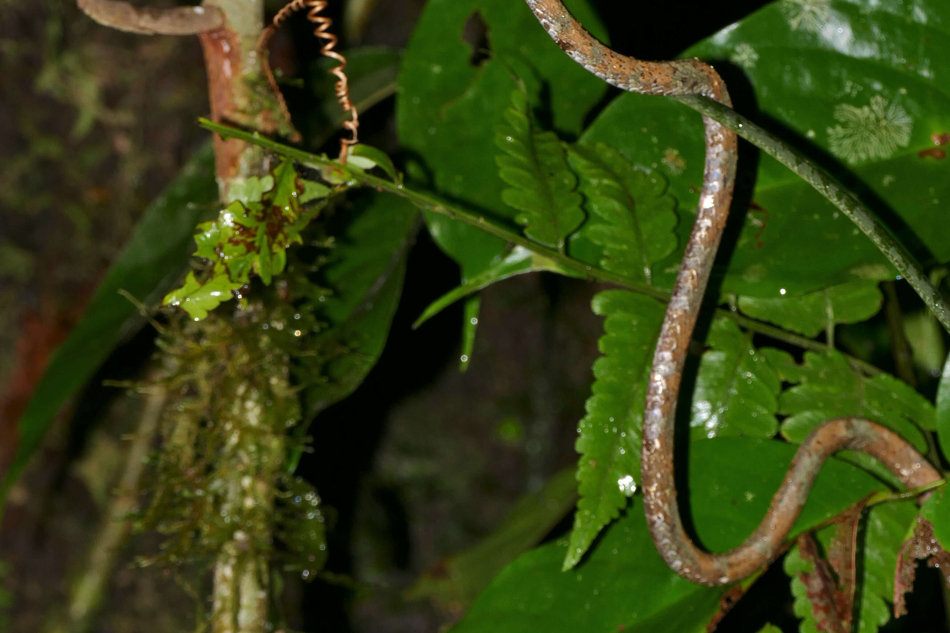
The longest side of the slender green stem @ [509, 236] is approximately 0.15 m.
The object referred to as the serrated fern leaflet @ [614, 414] is roughly 0.05 m long.
Judging by eye, the broad green leaf @ [583, 625] is 0.31 m from the camera.
A straight line from the slender green stem @ [509, 236] to the broad green leaf @ [583, 625] would be 0.08 m long.
The slender green stem @ [509, 236] sits 0.31 m from the camera.
